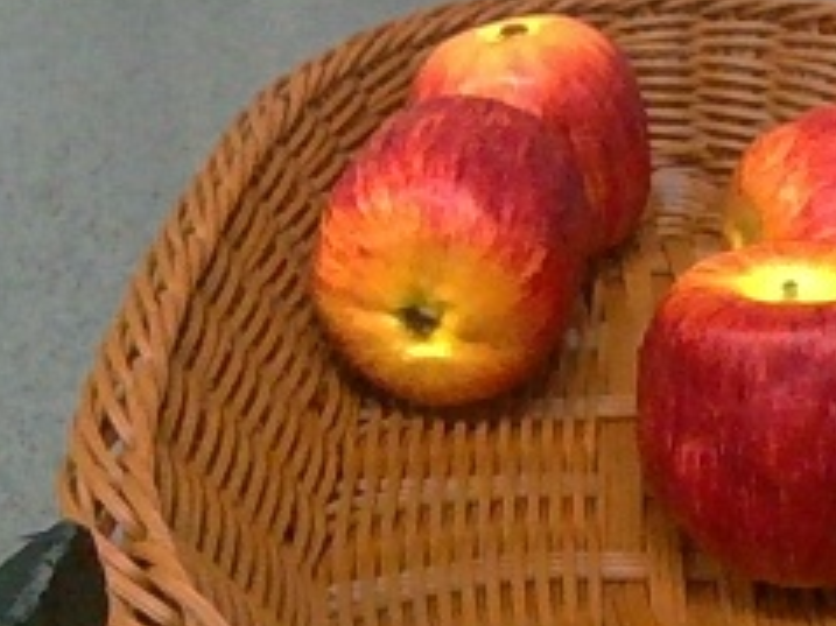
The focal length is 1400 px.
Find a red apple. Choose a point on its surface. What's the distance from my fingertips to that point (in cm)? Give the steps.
Where the fingertips would meet: pixel (663, 546), depth ≈ 10.2 cm
Red apple: pixel (547, 64), depth ≈ 37.7 cm
Forward = object depth - fingertip depth = 37.7 - 10.2 = 27.5 cm
Right of the fingertips ≈ -0.7 cm
Down from the fingertips ≈ -7.2 cm
Total distance = √(forward² + right² + down²) = √(27.5² + (-0.7)² + (-7.2)²) = 28.4 cm
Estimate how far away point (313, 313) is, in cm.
34.9
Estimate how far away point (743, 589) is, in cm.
29.5
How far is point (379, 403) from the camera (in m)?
0.347
